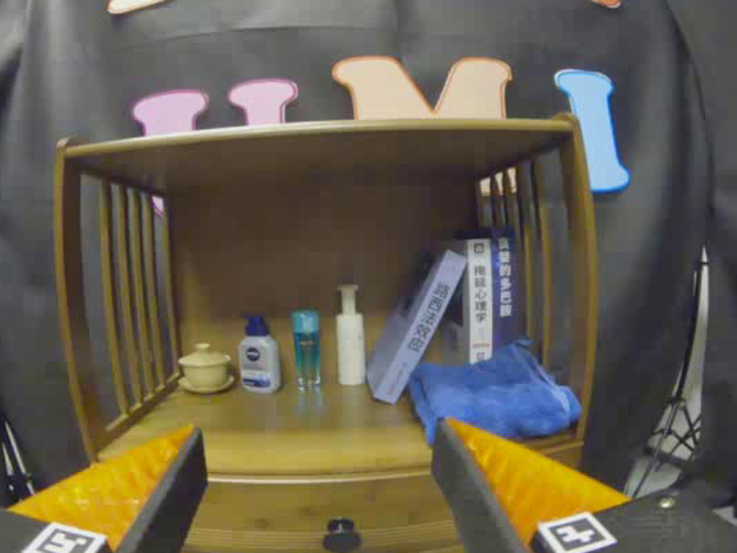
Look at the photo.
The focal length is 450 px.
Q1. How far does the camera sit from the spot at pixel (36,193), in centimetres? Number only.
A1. 63

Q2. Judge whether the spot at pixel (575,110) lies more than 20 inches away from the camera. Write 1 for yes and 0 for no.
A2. 1

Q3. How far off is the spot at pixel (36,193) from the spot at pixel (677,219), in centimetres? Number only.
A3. 134

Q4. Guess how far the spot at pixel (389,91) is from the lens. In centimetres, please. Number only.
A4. 78

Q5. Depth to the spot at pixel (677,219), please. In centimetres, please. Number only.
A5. 87

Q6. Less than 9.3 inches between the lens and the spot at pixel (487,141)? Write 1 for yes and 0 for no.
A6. 0

